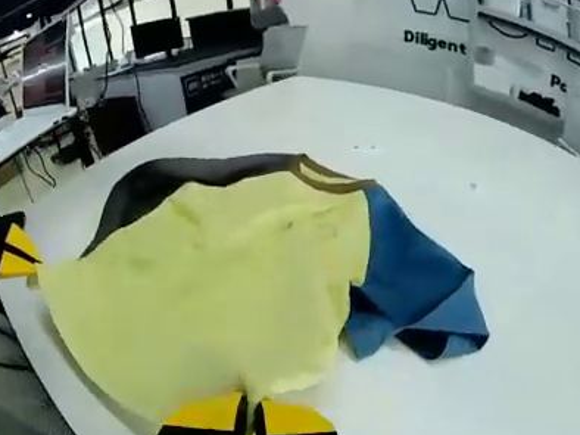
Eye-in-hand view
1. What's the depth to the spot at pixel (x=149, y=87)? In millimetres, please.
Close to 2091 mm.
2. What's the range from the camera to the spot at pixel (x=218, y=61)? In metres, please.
About 2.190 m.
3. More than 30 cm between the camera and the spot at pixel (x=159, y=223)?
Yes
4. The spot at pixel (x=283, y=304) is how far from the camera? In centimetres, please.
Close to 26.7 cm.
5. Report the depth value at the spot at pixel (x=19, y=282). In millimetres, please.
Maybe 301 mm.
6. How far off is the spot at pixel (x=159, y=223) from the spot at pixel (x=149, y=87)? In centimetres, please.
Best guess: 219.2 cm.
